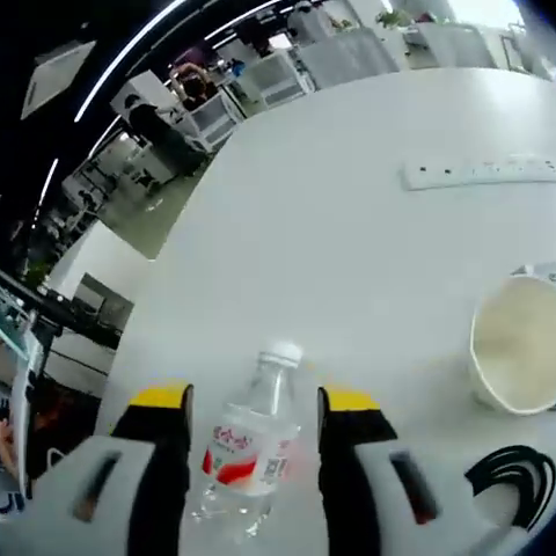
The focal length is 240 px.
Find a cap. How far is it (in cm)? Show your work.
Location: (280, 352)
Endpoints: (264, 349), (302, 355)
Span in the image = sqrt((302 - 264)^2 + (355 - 349)^2) = 38 px
Actual span ≈ 2.9 cm
Depth = focal length * actual span / span in the image = 240 * 2.9 / 38 = 18.3 cm
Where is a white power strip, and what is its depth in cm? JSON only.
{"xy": [432, 174], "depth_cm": 21.3}
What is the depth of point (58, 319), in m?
0.364
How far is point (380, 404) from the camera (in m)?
0.143
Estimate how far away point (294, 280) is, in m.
0.250
